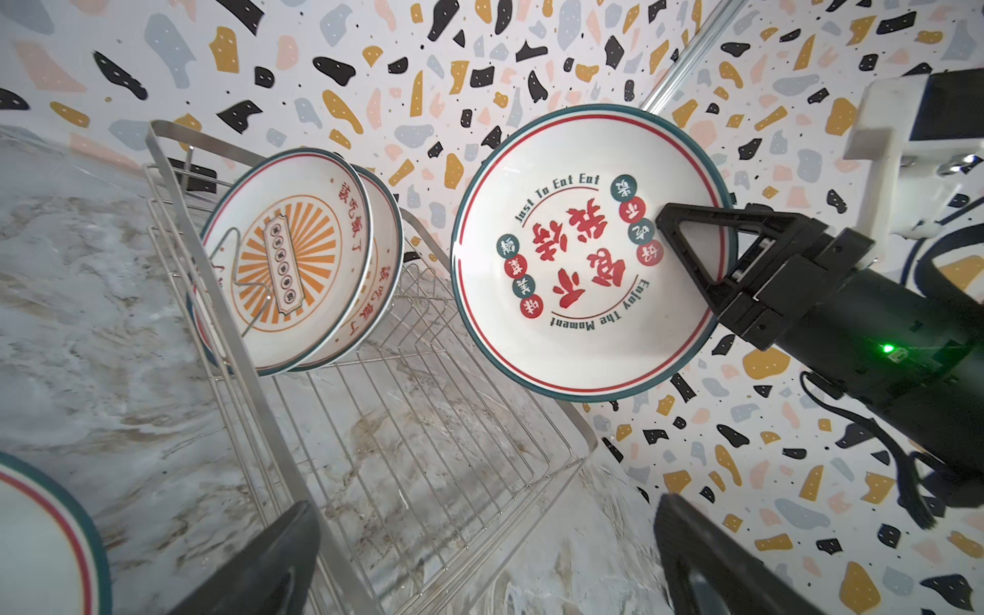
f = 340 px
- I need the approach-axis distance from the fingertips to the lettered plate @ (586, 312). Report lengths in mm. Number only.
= 181
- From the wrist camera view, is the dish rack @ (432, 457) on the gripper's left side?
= Yes.
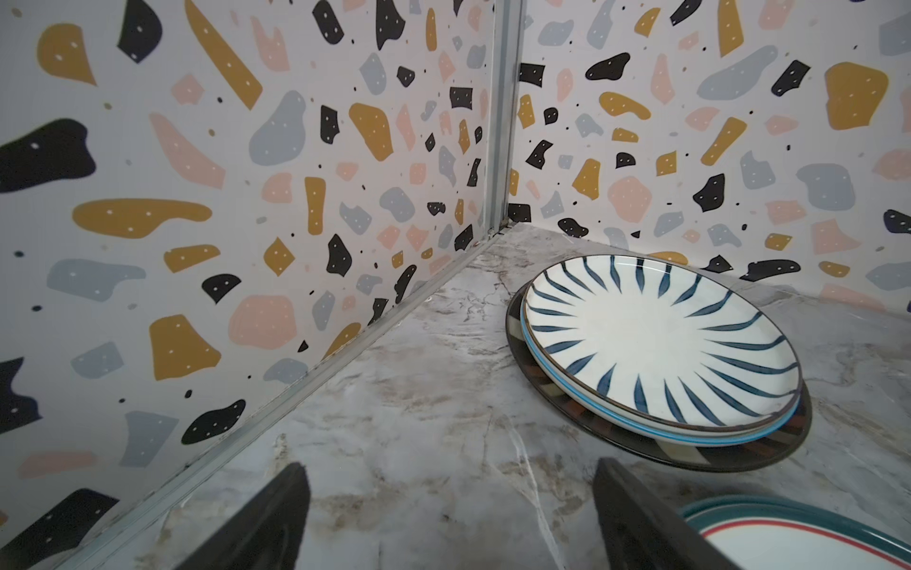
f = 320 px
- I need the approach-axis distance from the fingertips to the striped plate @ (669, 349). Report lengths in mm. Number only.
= 154
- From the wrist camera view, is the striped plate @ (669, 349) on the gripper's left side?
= No.
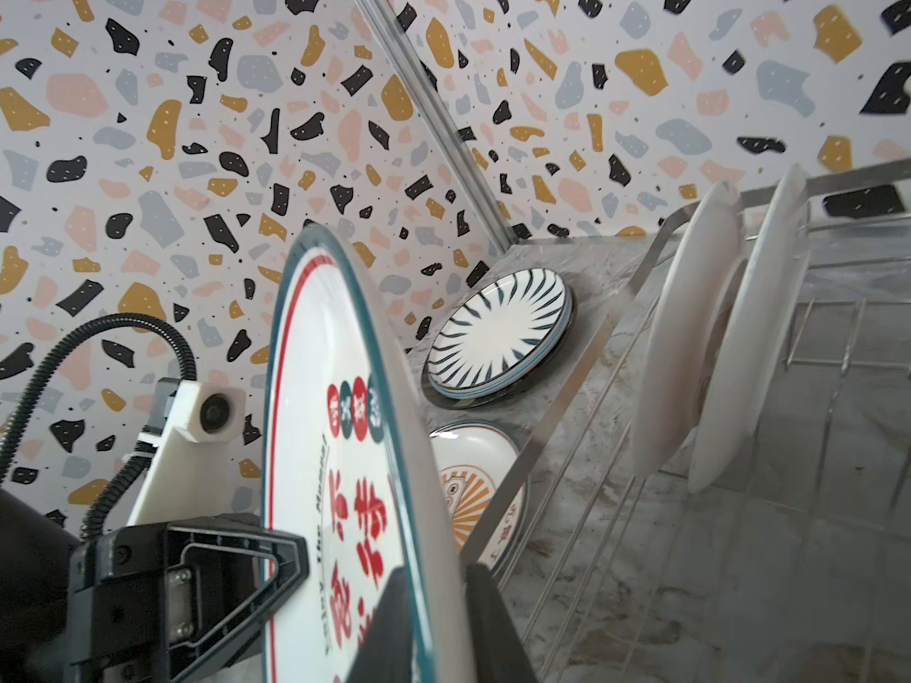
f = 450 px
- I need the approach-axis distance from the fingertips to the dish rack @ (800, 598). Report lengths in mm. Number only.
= 92
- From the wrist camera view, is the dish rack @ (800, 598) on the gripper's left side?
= No.
